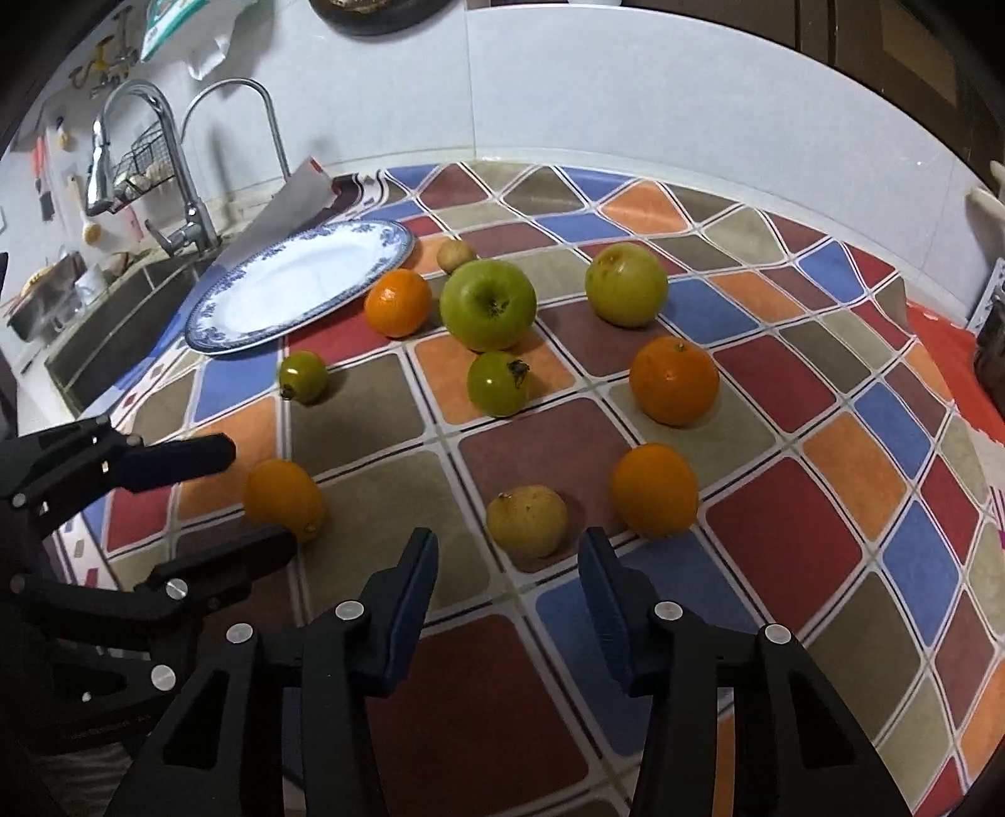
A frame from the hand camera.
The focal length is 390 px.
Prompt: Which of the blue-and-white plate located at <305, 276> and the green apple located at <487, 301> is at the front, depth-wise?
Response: green apple

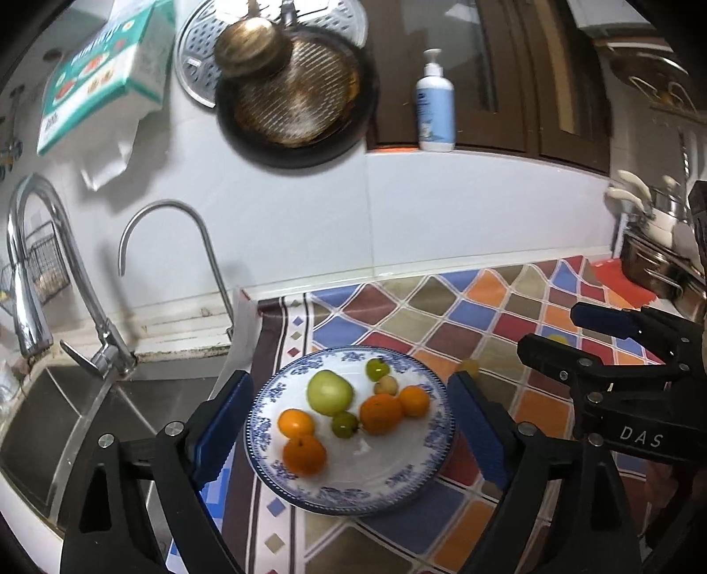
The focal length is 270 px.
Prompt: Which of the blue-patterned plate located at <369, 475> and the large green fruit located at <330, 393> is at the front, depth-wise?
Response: blue-patterned plate

